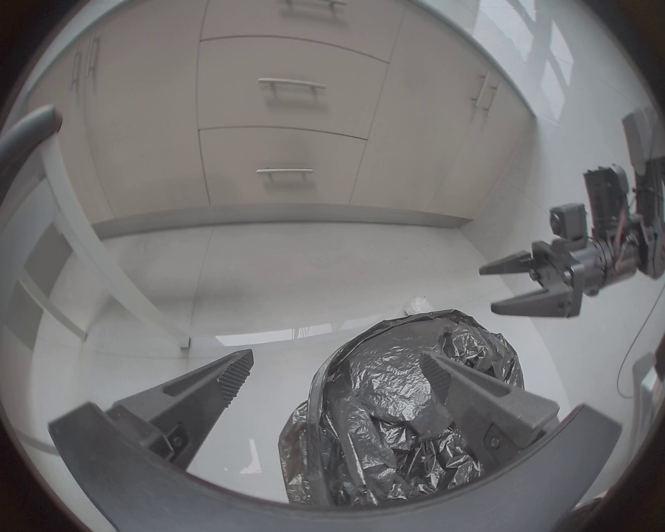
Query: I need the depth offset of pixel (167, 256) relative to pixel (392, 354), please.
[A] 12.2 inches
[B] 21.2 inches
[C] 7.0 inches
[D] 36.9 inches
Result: A
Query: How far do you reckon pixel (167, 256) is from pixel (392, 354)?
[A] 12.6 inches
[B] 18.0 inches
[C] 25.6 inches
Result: C
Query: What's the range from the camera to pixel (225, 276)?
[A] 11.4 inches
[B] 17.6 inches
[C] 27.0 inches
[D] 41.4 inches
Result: B
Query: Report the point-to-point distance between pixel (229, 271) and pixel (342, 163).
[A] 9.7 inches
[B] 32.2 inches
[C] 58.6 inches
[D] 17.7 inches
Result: D
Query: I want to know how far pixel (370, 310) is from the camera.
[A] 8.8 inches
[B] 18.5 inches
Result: B
